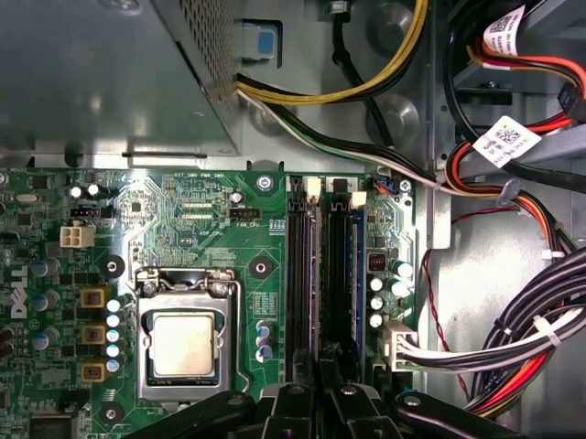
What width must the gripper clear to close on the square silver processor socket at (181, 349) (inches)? 1.2 in
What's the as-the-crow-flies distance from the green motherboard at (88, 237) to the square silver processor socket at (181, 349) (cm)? 7.1 cm
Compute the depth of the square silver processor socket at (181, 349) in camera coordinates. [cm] 17.8 cm
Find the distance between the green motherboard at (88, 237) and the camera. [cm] 17.5 cm
